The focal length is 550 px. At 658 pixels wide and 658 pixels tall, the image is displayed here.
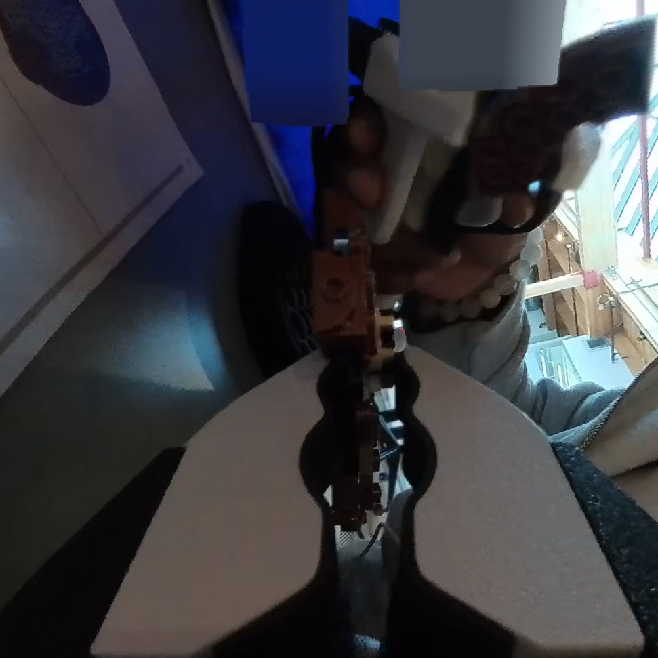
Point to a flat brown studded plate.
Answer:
(557, 106)

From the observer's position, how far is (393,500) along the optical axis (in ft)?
1.130

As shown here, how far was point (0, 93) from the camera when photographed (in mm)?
157

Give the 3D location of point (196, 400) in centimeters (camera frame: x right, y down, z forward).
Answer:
(-4.8, 2.9, 20.6)

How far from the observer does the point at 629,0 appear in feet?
16.047

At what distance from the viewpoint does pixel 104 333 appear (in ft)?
0.546

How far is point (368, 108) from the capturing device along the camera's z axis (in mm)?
175

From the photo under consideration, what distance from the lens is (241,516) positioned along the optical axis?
0.261 feet

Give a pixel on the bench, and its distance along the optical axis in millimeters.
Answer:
(85, 360), 155 millimeters

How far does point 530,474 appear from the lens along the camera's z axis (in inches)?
3.30

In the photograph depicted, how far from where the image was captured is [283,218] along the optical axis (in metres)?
0.329
